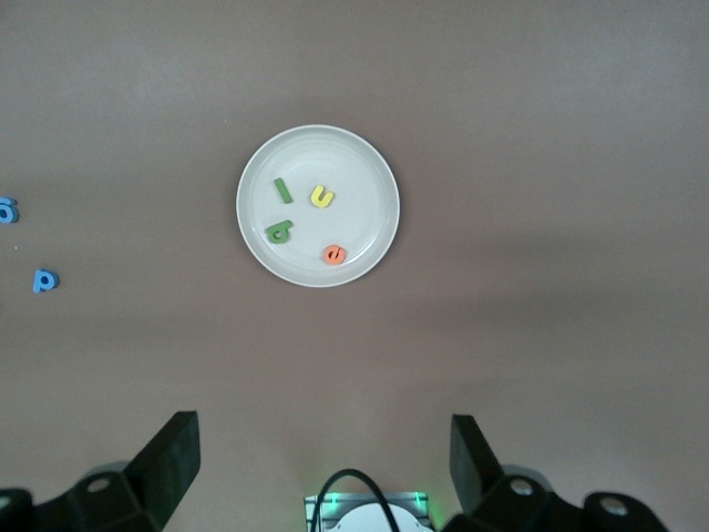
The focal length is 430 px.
Along the camera's viewing axis, point (x=541, y=247) is 56.3 centimetres out.
Point (x=506, y=369) sits 61.1 centimetres from the camera.
Looking at point (x=63, y=123) and point (x=134, y=443), the camera sits closer to point (x=63, y=123).
From the lens, point (x=237, y=235) is about 55.7 centimetres away.
